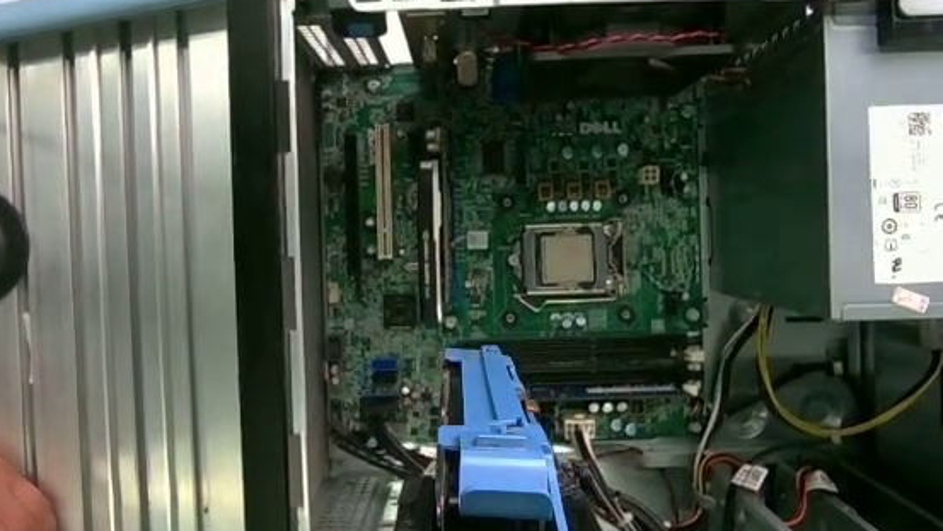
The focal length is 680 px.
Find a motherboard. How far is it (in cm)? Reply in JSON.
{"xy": [532, 226], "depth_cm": 43.2}
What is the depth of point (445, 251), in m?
0.37
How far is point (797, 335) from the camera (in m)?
0.44
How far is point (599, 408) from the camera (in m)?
0.43
